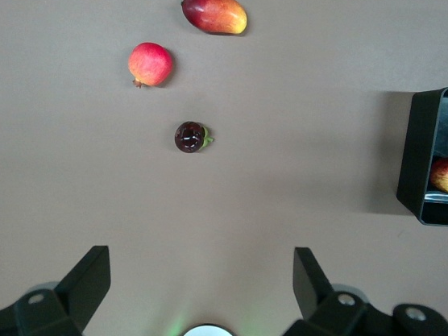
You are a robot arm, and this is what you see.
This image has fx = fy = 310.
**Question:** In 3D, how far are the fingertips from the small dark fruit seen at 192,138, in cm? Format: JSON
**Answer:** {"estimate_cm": 44.2}

